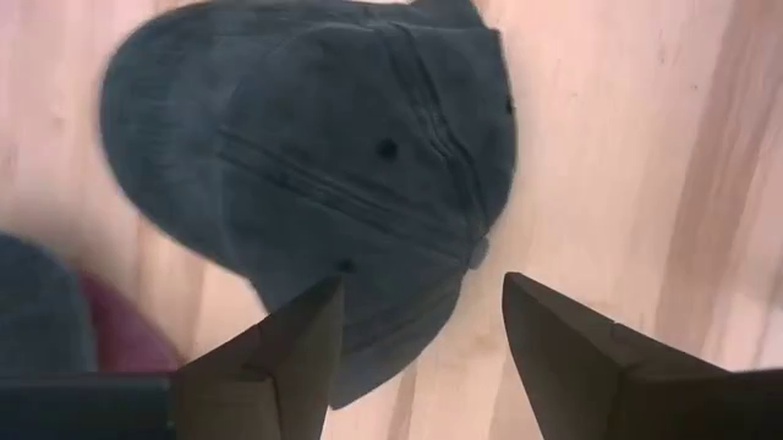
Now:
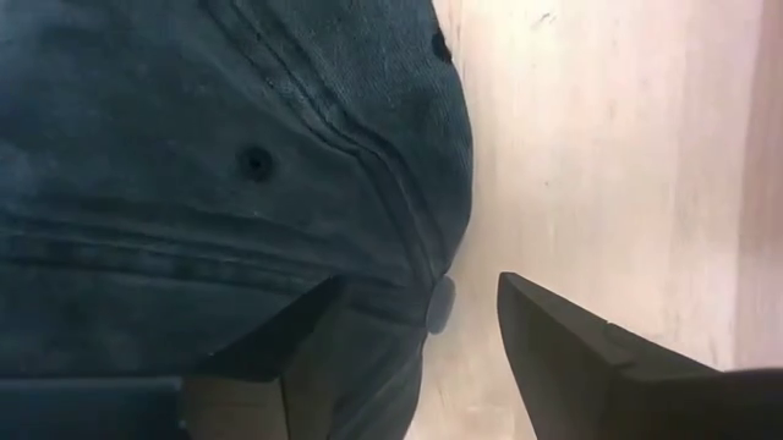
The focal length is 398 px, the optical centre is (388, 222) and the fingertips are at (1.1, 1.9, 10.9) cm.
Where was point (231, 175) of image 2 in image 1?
[372, 154]
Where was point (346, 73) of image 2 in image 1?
[456, 112]
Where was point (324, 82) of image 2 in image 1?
[443, 114]
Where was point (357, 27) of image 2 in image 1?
[468, 89]
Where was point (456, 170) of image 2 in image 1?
[503, 179]
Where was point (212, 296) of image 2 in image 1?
[347, 220]
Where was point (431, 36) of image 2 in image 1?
[505, 100]
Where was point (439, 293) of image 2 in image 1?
[480, 245]
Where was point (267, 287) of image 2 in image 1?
[372, 224]
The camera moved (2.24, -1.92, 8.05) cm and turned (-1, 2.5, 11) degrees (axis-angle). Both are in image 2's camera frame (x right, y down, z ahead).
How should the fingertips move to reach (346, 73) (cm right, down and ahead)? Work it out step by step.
Same point in image 1: (456, 112)
Lens distortion: small
Without the rotation = (456, 112) rotated by (1, -2.5, -11) degrees = (416, 96)
Parallax in x = 416 - 346 = 70 px
Pixels from centre = 416 - 388 = 28 px
Depth = (focal length × move right - pixels from centre × move ahead) / parallax = (398 × 2.24 - 28 × 8.05) / 70 = (891.52 - 225.4) / 70 = 666.12 / 70 = 9.5 cm
Right of the camera = (x - centre x) × depth / focal length = (346 - 388) × 9.5 / 398 = -1.0 cm
Down from the camera = (y - centre y) × depth / focal length = (73 - 222) × 9.5 / 398 = -3.6 cm
Offset = (right, down, depth) - fingertips = (-1.0, -3.6, 9.5) - (1.1, 1.9, 10.9) = (-2.1, -5.5, -1.4) cm
Between the fingers? no
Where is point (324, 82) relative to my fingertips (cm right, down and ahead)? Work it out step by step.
Same point in image 1: (443, 114)
Lens distortion: small
Without the rotation = (443, 114) rotated by (1, -2.5, -11) degrees = (403, 100)
Parallax in x = 403 - 324 = 79 px
Pixels from centre = 403 - 388 = 15 px
Depth = (focal length × move right - pixels from centre × move ahead) / parallax = (398 × 2.24 - 15 × 8.05) / 79 = (891.52 - 120.75) / 79 = 770.77 / 79 = 9.8 cm
Right of the camera = (x - centre x) × depth / focal length = (324 - 388) × 9.8 / 398 = -1.6 cm
Down from the camera = (y - centre y) × depth / focal length = (82 - 222) × 9.8 / 398 = -3.4 cm
Offset = (right, down, depth) - fingertips = (-1.6, -3.4, 9.8) - (1.1, 1.9, 10.9) = (-2.7, -5.3, -1.1) cm
Between the fingers? no
